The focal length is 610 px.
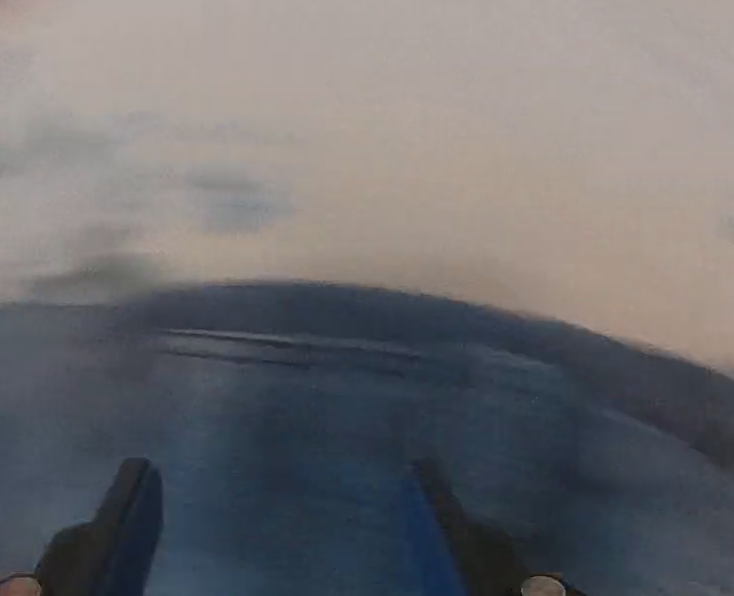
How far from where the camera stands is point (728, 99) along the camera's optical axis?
27.9cm

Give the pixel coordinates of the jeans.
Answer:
(295,410)

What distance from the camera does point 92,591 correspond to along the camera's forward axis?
0.072 meters

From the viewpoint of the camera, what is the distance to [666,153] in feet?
0.876

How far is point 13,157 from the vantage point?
0.331m

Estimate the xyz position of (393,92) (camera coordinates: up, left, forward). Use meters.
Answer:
(0.107, -0.016, 0.305)

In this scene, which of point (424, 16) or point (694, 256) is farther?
point (424, 16)

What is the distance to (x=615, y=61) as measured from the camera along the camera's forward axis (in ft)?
0.980

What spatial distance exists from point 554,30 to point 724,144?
11.7 centimetres

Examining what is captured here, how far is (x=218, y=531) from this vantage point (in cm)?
17.8

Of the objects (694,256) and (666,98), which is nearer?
(694,256)

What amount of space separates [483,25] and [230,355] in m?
0.245

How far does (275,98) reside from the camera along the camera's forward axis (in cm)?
31.5

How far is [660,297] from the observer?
0.769 feet

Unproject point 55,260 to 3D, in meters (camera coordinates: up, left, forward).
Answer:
(0.020, 0.161, 0.285)

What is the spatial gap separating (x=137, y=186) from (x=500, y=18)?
0.751 ft

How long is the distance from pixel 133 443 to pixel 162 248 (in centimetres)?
11.3
